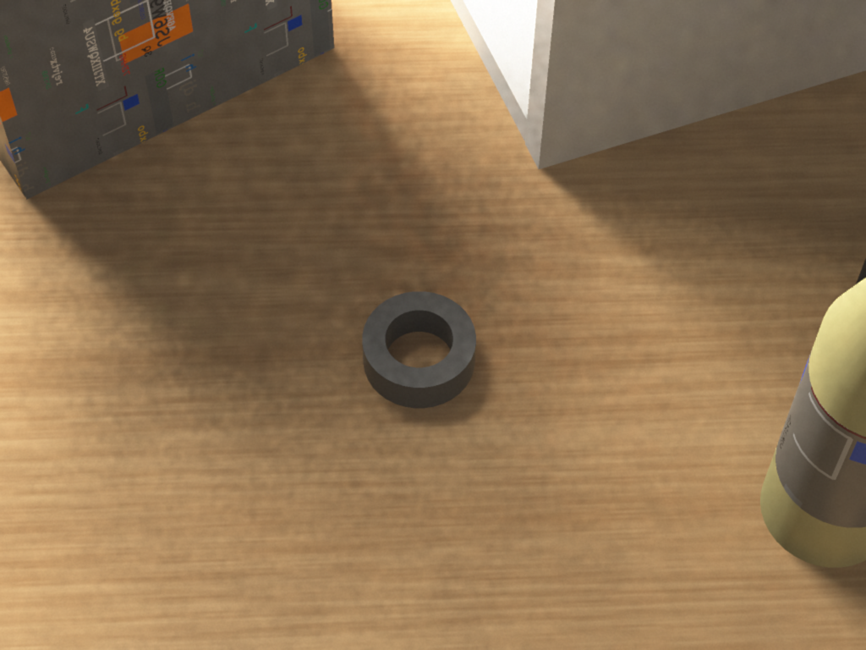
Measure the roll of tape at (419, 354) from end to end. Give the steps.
True size ≈ 5.7 cm
Endpoints: (419, 291), (419, 407)
Size in pixels = 407 − 291 = 116 px
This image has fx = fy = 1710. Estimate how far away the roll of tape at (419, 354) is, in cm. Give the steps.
Depth = focal length × true size ÷ size in pixels = 1710 × 5.7 ÷ 116 = 84.0 cm
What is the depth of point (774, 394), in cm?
80.8
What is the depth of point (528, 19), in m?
0.912
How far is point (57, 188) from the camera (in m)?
0.871
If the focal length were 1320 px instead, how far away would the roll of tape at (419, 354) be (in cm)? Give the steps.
Depth = focal length × true size ÷ size in pixels = 1320 × 5.7 ÷ 116 = 64.9 cm
